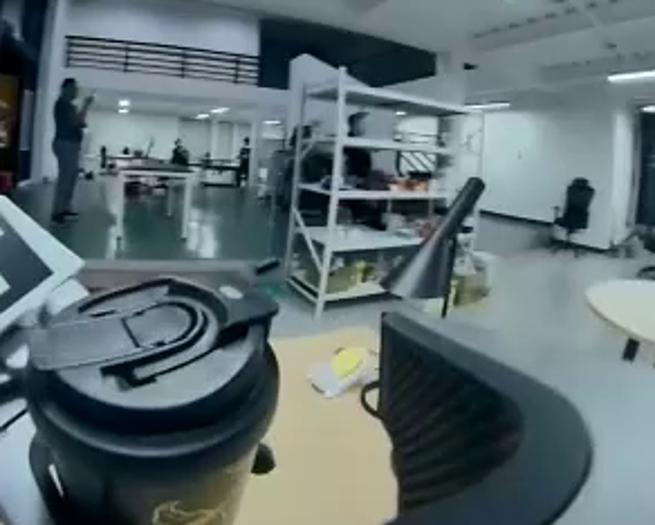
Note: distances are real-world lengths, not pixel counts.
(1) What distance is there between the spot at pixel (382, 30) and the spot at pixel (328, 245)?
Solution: 222.2 cm
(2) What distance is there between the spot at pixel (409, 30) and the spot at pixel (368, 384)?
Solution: 352.3 cm
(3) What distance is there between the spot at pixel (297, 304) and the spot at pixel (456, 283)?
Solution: 140.8 cm
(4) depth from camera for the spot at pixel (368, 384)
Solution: 87.5 cm
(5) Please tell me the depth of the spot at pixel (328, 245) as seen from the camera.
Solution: 260.7 cm
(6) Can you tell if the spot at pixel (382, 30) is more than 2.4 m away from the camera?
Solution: yes
